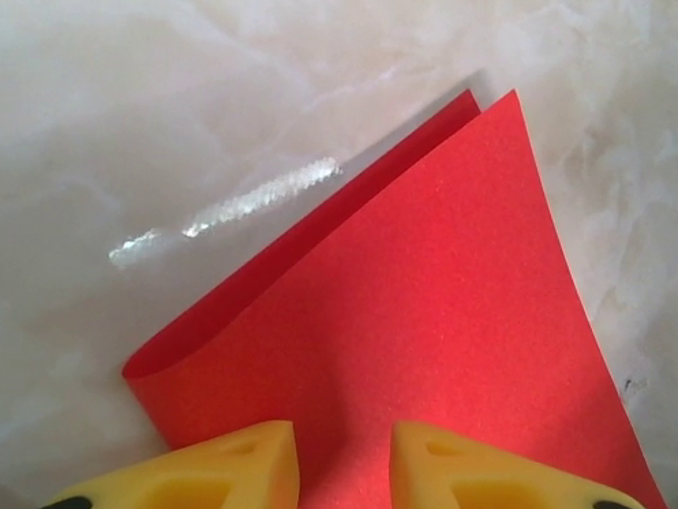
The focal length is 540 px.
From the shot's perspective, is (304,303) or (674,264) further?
(674,264)

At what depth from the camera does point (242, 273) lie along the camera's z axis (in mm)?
91

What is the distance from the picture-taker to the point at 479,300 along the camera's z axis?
121 millimetres

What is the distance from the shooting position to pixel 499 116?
0.404 ft

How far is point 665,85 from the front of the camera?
162 mm

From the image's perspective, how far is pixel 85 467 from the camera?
79 millimetres

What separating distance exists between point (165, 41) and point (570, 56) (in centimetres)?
10.4

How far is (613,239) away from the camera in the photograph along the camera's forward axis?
148mm

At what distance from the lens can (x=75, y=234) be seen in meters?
0.077

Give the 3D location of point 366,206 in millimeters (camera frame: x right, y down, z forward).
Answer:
(5, -9, 104)

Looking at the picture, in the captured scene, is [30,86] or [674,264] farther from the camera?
[674,264]

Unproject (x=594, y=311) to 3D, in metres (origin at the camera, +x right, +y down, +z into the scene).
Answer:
(0.069, 0.015, 0.144)

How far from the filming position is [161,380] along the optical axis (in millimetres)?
84

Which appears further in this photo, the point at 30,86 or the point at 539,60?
the point at 539,60

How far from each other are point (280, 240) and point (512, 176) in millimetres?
62

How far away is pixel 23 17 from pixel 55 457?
6.2 cm

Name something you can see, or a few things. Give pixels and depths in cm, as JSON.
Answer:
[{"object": "paper", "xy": [426, 300], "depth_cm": 11.2}]
